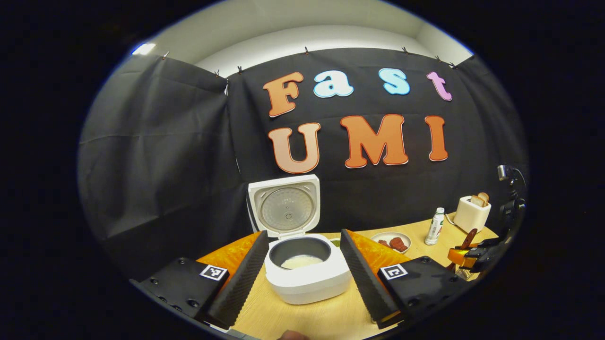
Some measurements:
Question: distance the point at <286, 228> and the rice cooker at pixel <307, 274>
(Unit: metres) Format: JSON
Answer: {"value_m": 0.264}

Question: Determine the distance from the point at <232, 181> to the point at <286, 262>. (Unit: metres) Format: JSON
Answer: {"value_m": 0.707}

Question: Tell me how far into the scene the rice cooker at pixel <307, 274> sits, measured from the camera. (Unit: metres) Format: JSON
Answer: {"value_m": 0.296}

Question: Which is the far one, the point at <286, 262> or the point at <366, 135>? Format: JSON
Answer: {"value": "point at <366, 135>"}

